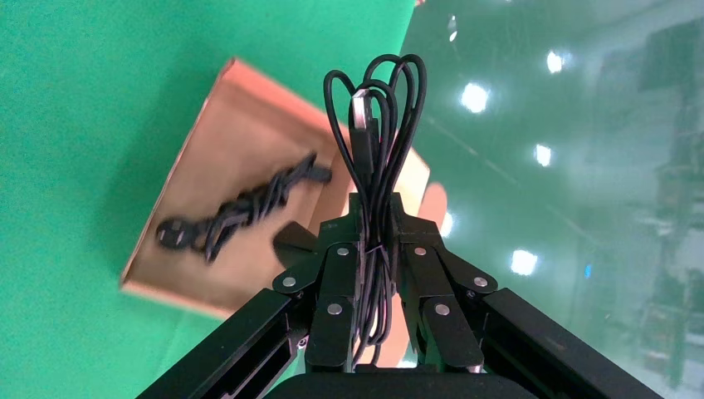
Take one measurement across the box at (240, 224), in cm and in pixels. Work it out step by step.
True size ≈ 25.2 cm
Endpoints: (197, 310), (304, 100)
Size in pixels = √((304 − 197)² + (310 − 100)²) = 236 px
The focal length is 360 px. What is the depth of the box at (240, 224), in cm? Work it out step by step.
Distance from the camera = focal length × true size / size in pixels = 360 × 25.2 / 236 = 38.4 cm
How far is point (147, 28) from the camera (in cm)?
35.2
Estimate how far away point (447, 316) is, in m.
0.086
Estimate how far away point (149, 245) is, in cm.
34.4
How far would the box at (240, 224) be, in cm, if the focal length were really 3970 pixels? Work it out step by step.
Distance from the camera = focal length × true size / size in pixels = 3970 × 25.2 / 236 = 423.9 cm
